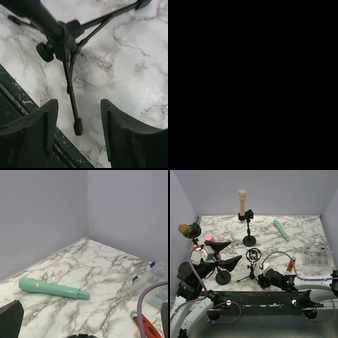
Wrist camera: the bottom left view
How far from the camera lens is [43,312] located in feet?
2.351

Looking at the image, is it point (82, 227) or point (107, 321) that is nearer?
point (107, 321)

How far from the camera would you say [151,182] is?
2.828 feet

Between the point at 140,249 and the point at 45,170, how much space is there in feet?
1.555

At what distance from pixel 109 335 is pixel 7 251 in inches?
18.09

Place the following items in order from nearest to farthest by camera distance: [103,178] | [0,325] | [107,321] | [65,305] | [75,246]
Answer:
1. [0,325]
2. [107,321]
3. [65,305]
4. [103,178]
5. [75,246]

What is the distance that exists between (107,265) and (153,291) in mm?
223

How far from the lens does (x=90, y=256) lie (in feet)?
3.268

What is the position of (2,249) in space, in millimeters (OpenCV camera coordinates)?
(-272, -14, 838)

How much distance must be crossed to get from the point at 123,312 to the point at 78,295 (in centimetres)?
15.0

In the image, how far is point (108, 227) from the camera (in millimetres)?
1077

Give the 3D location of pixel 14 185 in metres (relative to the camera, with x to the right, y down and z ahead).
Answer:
(-0.218, -0.214, 0.802)

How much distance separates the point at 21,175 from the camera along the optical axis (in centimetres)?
80.8

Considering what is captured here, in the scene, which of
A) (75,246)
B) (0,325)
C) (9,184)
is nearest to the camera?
(0,325)

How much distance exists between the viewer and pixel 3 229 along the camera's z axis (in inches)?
32.25

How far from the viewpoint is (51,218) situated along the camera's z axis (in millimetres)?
967

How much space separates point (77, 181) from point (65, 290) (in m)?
0.477

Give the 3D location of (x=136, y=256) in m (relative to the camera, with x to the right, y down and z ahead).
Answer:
(0.227, 0.010, 1.028)

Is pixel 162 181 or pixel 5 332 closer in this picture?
pixel 5 332

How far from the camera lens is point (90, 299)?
0.763 m

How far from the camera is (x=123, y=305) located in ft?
2.386

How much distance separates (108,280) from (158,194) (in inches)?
13.85

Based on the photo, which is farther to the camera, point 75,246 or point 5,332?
point 75,246
